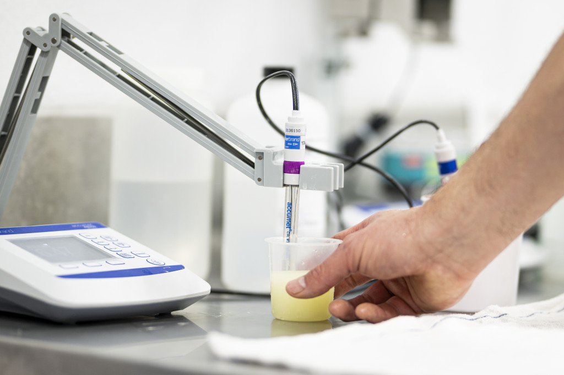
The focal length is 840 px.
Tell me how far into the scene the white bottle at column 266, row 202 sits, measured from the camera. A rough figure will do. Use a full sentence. The camera's distance to the white bottle at column 266, row 202 comes out to 933 millimetres.
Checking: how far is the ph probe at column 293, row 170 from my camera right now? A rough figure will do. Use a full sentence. The ph probe at column 293, row 170 appears at a camera distance of 706 millimetres.
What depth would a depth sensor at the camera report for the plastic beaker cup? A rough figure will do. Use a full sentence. The camera sees the plastic beaker cup at a depth of 733 millimetres.
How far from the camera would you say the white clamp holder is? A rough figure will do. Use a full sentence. The white clamp holder is at a depth of 699 millimetres.
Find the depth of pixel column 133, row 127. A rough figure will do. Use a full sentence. Pixel column 133, row 127 sits 925 millimetres from the camera.
